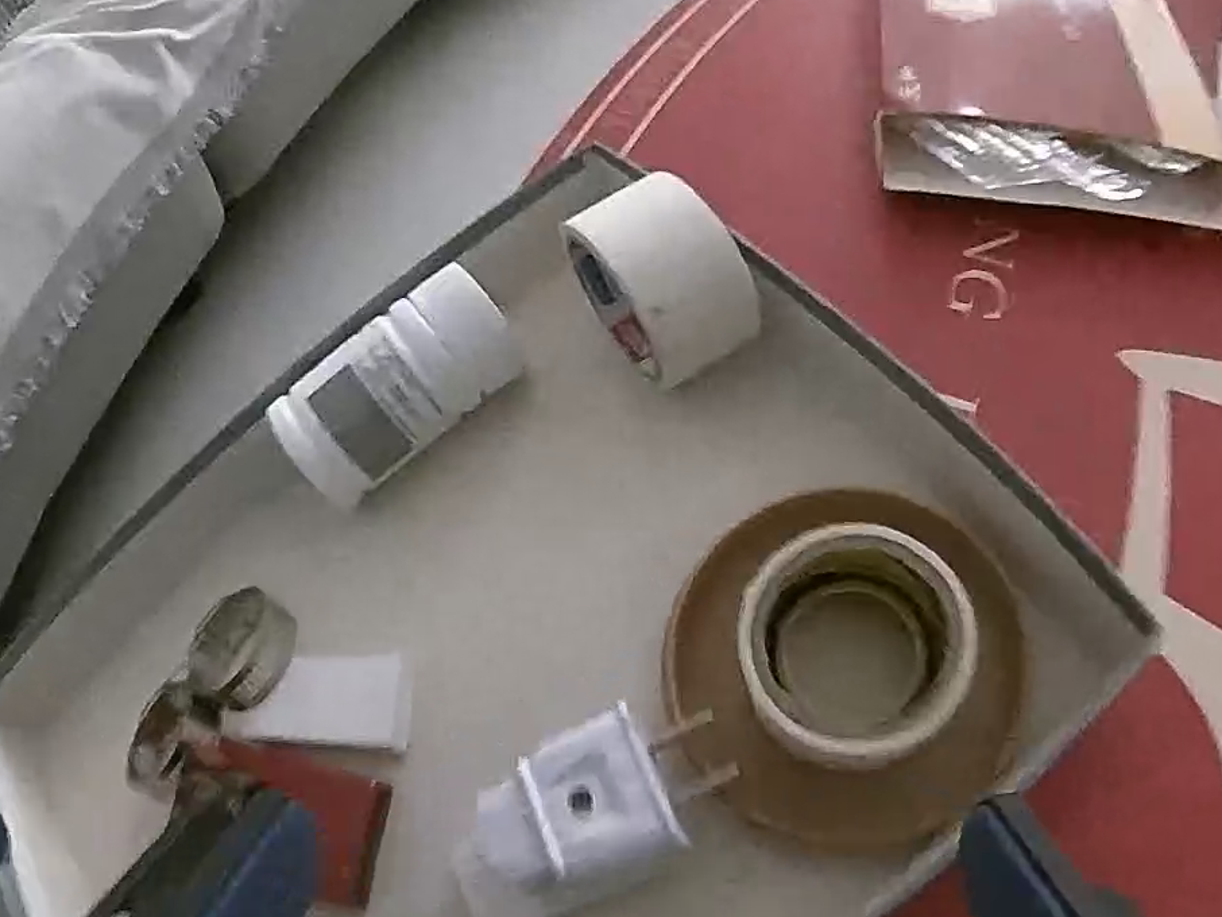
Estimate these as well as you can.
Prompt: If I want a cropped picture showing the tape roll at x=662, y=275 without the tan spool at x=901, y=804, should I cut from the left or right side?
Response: right

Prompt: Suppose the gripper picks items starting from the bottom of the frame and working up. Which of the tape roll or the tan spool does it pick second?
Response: the tape roll

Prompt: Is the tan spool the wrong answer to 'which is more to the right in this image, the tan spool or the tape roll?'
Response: no

